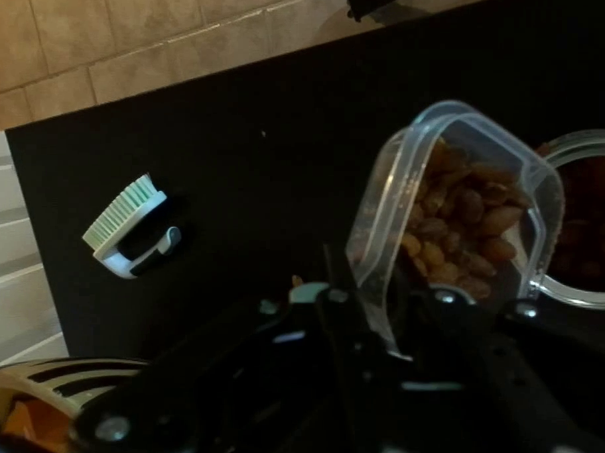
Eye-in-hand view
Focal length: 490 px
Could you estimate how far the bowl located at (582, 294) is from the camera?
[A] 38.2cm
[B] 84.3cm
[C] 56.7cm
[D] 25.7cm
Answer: D
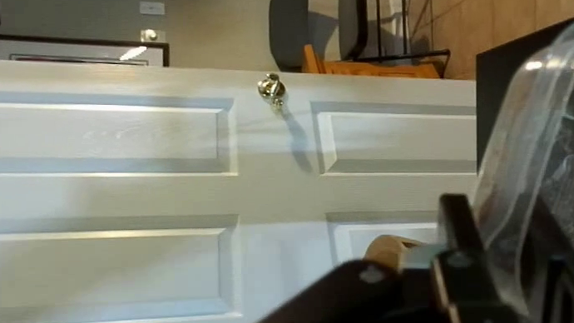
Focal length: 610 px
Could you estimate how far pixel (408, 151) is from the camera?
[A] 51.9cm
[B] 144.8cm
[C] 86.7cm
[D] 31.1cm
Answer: B
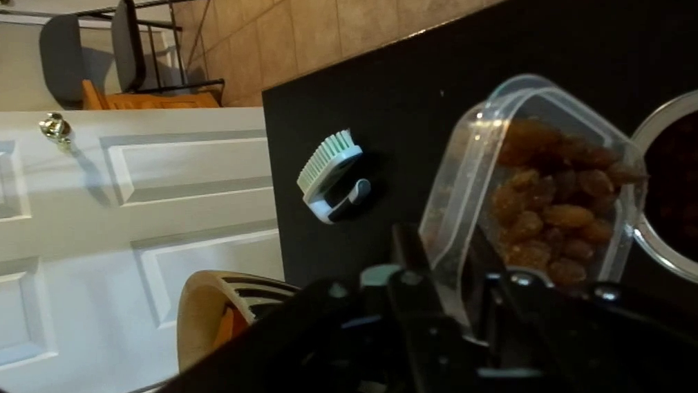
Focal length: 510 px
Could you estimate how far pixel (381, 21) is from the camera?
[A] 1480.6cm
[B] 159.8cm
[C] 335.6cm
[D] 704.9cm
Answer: B
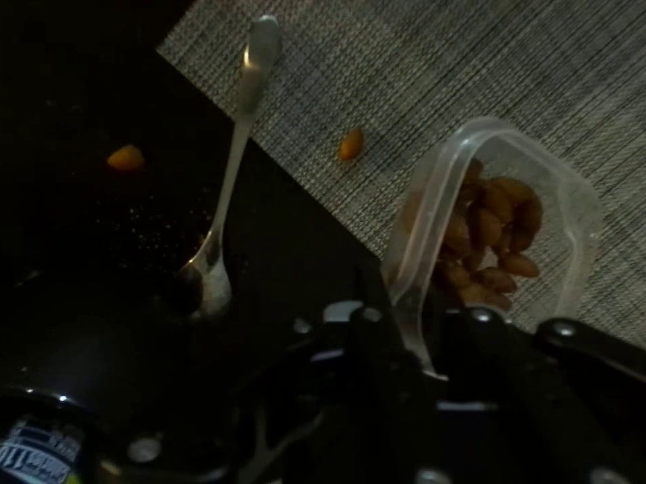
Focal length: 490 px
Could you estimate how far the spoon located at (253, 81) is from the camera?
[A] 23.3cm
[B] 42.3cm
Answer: A
